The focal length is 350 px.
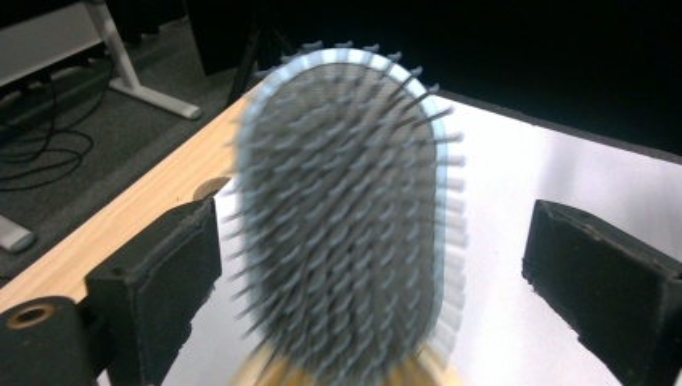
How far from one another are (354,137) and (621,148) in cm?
43.2

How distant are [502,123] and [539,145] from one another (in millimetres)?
49

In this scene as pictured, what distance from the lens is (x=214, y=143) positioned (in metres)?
0.39

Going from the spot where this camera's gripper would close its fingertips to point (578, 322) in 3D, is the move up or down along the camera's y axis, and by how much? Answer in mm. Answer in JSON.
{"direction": "down", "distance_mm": 22}

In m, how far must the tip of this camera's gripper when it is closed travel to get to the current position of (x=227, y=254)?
0.20

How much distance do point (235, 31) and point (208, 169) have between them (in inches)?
47.32

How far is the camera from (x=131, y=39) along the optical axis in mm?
1838

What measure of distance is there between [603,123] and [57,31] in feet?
5.46

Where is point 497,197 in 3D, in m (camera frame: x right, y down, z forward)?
(0.152, 0.005, 0.333)

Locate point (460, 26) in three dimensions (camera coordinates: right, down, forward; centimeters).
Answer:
(16.2, -22.1, 46.2)

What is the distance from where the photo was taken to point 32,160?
1255 mm

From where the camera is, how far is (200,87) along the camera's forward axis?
1612 millimetres

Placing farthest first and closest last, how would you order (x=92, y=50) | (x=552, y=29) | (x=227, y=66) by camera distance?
(x=92, y=50) → (x=227, y=66) → (x=552, y=29)

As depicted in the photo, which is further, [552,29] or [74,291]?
[552,29]

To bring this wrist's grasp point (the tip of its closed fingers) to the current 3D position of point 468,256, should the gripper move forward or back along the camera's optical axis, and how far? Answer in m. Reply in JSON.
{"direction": "forward", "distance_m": 0.176}

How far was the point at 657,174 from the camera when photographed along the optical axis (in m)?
0.36

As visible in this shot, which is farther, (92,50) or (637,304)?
(92,50)

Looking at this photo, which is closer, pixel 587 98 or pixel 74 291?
pixel 74 291

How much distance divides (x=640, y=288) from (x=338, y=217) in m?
0.07

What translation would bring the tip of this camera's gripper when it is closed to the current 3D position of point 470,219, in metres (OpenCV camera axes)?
(0.108, 0.018, 0.202)

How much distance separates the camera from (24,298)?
0.873ft

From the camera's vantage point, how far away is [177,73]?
1688mm

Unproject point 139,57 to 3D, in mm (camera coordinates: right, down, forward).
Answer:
(-1027, -694, 1772)

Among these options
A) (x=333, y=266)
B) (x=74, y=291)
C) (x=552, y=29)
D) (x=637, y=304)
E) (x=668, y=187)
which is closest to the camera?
(x=637, y=304)

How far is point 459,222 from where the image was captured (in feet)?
1.02

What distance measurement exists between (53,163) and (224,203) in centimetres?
132.1

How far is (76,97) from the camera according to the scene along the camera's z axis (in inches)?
60.07
